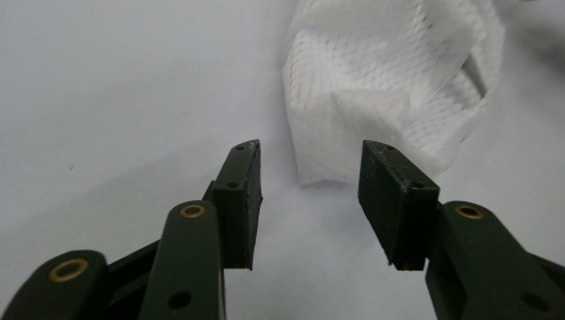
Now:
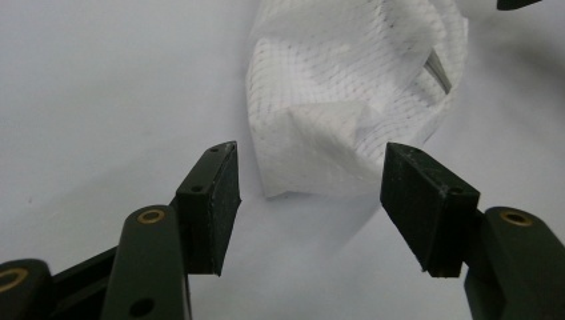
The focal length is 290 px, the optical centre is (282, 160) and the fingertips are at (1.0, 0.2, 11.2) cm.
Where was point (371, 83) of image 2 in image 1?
[405, 82]
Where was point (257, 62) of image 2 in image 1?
[297, 52]
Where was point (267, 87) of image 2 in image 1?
[307, 75]
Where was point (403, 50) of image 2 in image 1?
[440, 51]
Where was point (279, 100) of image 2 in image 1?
[318, 88]
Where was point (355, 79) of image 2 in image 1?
[390, 77]
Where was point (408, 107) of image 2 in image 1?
[443, 108]
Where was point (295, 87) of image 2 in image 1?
[332, 79]
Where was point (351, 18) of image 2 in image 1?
[390, 15]
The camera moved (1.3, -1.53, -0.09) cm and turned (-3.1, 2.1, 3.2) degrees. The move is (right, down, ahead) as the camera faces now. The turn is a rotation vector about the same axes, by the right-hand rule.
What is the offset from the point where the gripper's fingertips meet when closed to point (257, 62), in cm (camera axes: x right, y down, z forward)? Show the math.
Match in image 1: (297, 52)
Lens distortion: small
Corrected for the turn = (297, 52) rotated by (3.1, -2.1, -3.2) degrees = (280, 33)
Shift in y = 33 - 62 = -29 px
Pixels from centre = 33 - 160 = -127 px
Depth = (focal length * move down - pixels from centre * move ahead) / shift = (290 * (-1.53) - (-127) * (-0.09)) / (-29) = (-443.7 - 11.43) / (-29) = -455.13 / (-29) = 15.7 cm
Right of the camera = (x - centre x) * depth / focal length = (257 - 282) * 15.7 / 290 = -1.4 cm
Down from the camera = (y - centre y) * depth / focal length = (62 - 160) * 15.7 / 290 = -5.3 cm
From the fingertips = (right, down, depth) - fingertips = (-1.4, -5.3, 15.7) - (1.0, 0.2, 11.2) = (-2.4, -5.5, 4.5) cm
Is that point where the fingertips would close? no
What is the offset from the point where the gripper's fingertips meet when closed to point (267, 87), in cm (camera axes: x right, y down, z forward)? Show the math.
Match in image 1: (307, 75)
Lens distortion: small
Corrected for the turn = (307, 75) rotated by (3.1, -2.1, -3.2) degrees = (291, 57)
Shift in y = 57 - 87 = -30 px
Pixels from centre = 57 - 160 = -103 px
Depth = (focal length * move down - pixels from centre * move ahead) / shift = (290 * (-1.53) - (-103) * (-0.09)) / (-30) = (-443.7 - 9.27) / (-30) = -452.97 / (-30) = 15.1 cm
Right of the camera = (x - centre x) * depth / focal length = (267 - 282) * 15.1 / 290 = -0.8 cm
Down from the camera = (y - centre y) * depth / focal length = (87 - 160) * 15.1 / 290 = -3.8 cm
From the fingertips = (right, down, depth) - fingertips = (-0.8, -3.8, 15.1) - (1.0, 0.2, 11.2) = (-1.8, -4.0, 3.9) cm
Is that point where the fingertips would close? no
